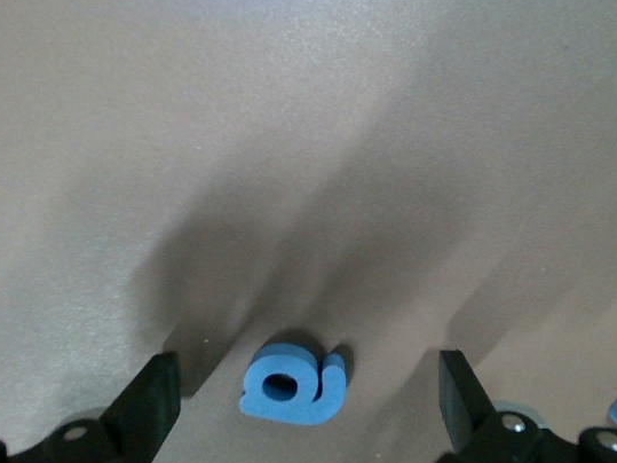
width of the small blue letter seen at (284, 392)?
Answer: around 3.2 cm
Estimate the camera's range to the small blue letter seen at (284, 392).
Answer: around 14.6 cm
